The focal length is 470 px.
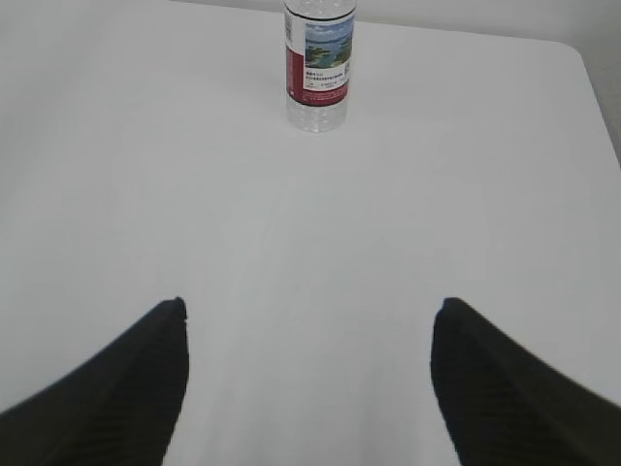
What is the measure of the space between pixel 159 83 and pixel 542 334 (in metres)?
0.449

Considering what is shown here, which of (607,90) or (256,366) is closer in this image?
(256,366)

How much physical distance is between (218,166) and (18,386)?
0.776 feet

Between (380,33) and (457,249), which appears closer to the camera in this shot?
(457,249)

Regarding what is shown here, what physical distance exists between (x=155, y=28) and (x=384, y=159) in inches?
13.59

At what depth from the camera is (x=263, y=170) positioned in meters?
0.455

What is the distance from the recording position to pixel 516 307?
373 mm

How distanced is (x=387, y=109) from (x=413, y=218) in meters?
0.151

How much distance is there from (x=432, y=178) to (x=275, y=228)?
0.525 feet

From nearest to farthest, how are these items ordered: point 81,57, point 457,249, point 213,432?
point 213,432
point 457,249
point 81,57

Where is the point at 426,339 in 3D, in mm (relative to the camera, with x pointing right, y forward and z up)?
(84, 355, -92)

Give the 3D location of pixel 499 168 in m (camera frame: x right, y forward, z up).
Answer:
(0.182, 0.466, 0.046)

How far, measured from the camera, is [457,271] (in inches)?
15.41

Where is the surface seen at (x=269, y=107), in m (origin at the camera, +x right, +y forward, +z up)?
(-0.047, 0.513, 0.117)

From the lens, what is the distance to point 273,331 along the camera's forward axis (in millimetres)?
355

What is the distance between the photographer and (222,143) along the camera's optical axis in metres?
0.477

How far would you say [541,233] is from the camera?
41.8 cm

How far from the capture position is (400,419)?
31.9 centimetres

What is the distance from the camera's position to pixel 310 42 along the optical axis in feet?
1.348

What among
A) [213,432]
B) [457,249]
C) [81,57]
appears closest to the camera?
[213,432]

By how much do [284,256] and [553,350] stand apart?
0.704ft

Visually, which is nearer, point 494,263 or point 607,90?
point 494,263

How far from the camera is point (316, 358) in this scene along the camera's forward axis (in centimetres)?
34.3
